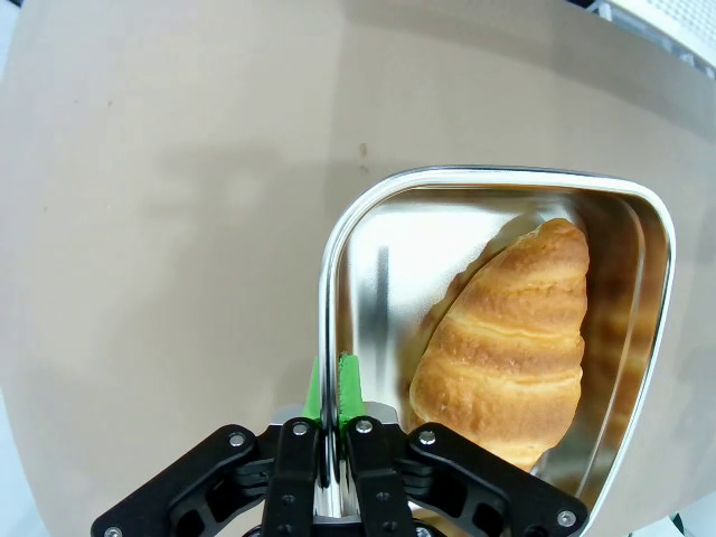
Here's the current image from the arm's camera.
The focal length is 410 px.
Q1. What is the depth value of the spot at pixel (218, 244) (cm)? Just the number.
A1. 27.0

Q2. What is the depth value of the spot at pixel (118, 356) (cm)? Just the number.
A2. 27.4

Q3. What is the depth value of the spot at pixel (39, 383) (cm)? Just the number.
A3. 27.0

